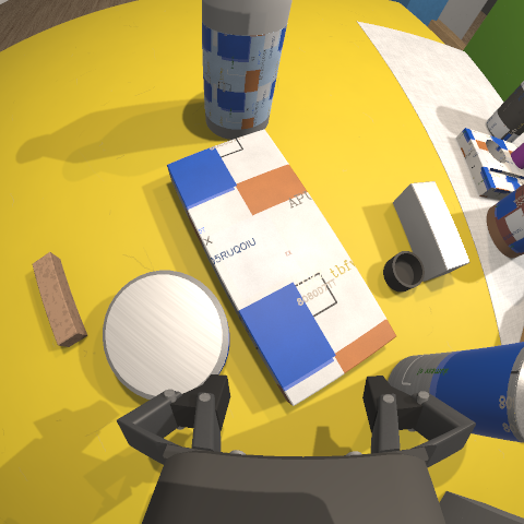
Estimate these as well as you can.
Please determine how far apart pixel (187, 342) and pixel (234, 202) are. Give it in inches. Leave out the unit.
4

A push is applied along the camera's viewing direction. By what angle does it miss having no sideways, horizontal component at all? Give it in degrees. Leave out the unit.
19

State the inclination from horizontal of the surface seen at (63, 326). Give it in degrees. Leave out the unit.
0

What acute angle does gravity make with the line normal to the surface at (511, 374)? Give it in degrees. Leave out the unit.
90

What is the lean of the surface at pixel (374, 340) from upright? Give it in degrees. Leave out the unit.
90

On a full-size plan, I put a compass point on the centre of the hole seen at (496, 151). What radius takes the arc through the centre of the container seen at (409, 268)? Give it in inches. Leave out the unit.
10

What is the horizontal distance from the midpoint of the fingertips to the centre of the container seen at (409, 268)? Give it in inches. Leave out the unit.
5

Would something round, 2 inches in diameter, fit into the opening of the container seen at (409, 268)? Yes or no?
No.

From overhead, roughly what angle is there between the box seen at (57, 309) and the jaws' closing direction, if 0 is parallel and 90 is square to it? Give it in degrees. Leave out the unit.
56

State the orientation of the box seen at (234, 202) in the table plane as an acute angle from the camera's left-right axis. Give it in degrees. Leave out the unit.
61

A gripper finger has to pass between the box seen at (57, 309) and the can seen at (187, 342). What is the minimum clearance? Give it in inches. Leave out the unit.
1

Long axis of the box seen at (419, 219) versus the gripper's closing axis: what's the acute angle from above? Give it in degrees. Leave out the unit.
74

